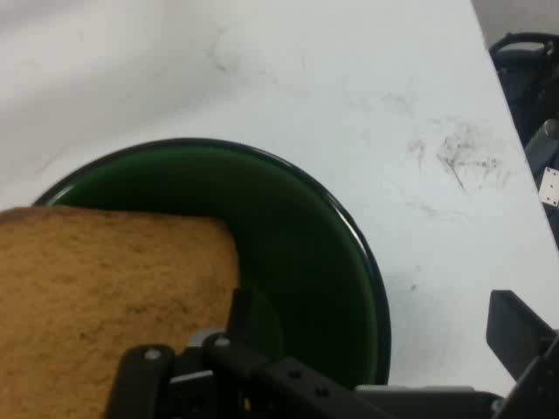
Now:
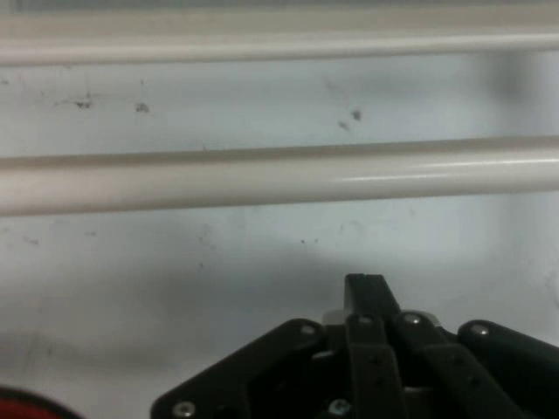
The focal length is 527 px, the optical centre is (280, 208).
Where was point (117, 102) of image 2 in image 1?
out of view
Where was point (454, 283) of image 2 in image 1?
[123, 90]
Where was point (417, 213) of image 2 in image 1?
[82, 44]
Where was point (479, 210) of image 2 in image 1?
[139, 24]
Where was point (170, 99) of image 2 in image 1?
out of view
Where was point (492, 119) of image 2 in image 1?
out of view
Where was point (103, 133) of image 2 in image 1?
out of view
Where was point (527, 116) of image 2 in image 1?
out of view
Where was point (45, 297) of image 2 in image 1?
out of view
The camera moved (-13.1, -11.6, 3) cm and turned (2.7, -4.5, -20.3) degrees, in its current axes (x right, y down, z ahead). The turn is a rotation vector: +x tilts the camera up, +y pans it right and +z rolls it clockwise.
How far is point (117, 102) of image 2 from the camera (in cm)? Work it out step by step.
Match in image 1: out of view, so can't triangulate
Depth by eye: about 32.6 cm
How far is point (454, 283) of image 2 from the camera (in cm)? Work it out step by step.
Match in image 1: (123, 90)
Lens distortion: small
Corrected for the turn = (123, 90) rotated by (-2.7, 4.5, 20.3) degrees = (212, 79)
Parallax in x = 212 - 454 = -242 px
Pixels from centre = 212 - 280 = -68 px
Depth = (focal length * move right - pixels from centre * move ahead) / parallax = (527 * (-13.1) - (-68) * 3) / (-242) = (-6903.7 - (-204)) / (-242) = -6699.7 / (-242) = 27.7 cm
